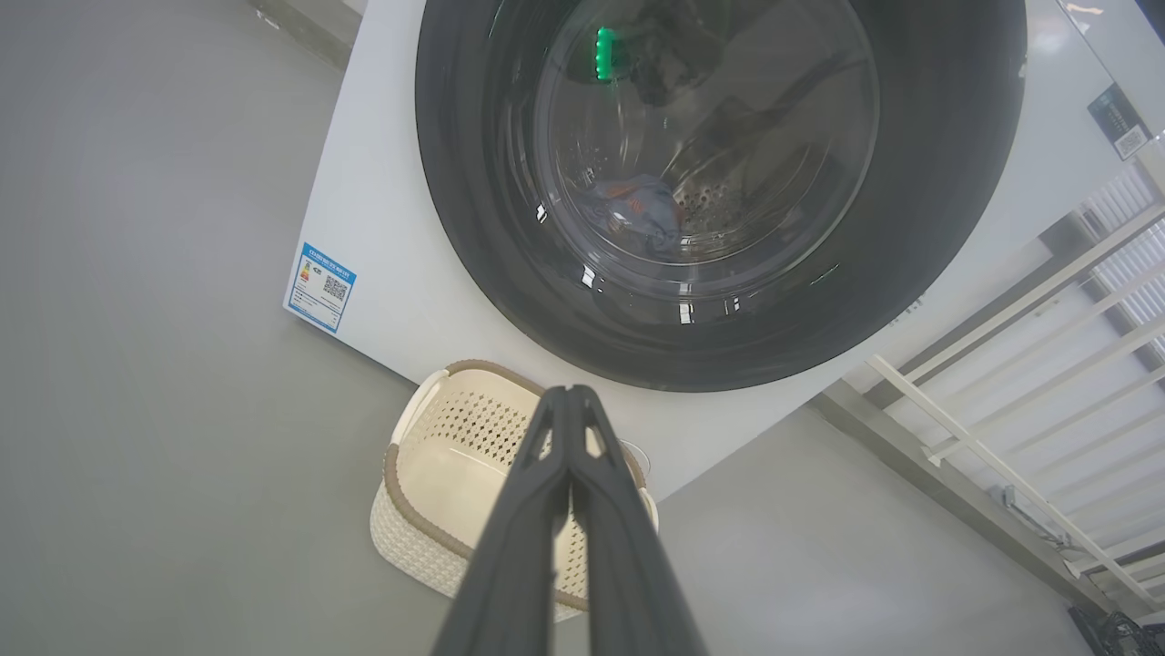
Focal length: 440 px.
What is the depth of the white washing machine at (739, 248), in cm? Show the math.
True size ~ 75.1 cm
Opposite edges: (297, 248), (1018, 248)
Size in pixels = 1018 - 297 = 721 px
Distance from the camera = focal length * true size / size in pixels = 440 * 75.1 / 721 = 45.8 cm
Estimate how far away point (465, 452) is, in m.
0.613
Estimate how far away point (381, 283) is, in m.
0.521
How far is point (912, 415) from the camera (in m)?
1.767
